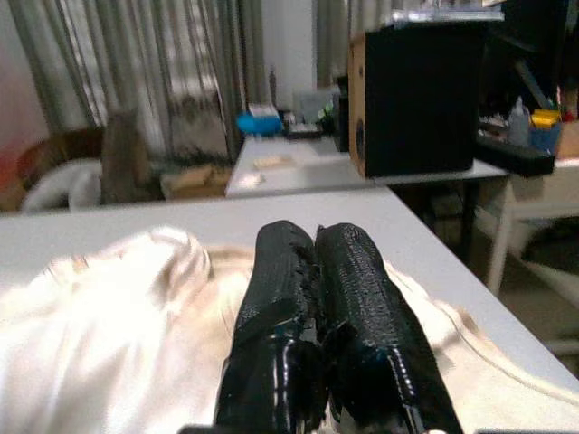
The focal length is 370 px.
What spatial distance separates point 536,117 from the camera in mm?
915

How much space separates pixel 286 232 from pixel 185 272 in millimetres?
338

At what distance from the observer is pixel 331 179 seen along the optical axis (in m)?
0.948

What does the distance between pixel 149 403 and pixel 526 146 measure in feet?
3.256

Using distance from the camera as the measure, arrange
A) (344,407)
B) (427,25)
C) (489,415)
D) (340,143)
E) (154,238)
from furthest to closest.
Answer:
(340,143)
(427,25)
(154,238)
(489,415)
(344,407)

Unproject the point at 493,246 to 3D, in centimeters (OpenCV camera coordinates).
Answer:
(55.9, 8.7, 99.3)

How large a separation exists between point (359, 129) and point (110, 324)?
828mm

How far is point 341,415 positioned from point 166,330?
0.975 feet

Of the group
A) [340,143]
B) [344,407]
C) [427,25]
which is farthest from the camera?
[340,143]

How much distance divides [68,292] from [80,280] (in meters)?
0.018

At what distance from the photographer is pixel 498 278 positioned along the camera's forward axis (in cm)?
101.9

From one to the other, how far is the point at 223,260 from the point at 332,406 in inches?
15.80

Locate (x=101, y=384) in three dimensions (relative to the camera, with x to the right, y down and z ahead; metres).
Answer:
(-0.135, 0.123, 0.264)

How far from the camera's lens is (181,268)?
0.395 metres

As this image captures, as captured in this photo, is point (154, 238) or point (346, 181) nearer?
point (154, 238)

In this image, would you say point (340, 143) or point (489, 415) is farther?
point (340, 143)

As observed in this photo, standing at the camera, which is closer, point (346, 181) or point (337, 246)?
point (337, 246)

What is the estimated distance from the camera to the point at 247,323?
0.204ft

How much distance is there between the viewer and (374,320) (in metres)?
0.060

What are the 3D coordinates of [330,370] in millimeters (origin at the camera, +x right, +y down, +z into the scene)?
(7, 27, 62)

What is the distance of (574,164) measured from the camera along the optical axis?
2.910 ft

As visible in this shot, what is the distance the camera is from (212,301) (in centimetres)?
35.8

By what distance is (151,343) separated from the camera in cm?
30.8
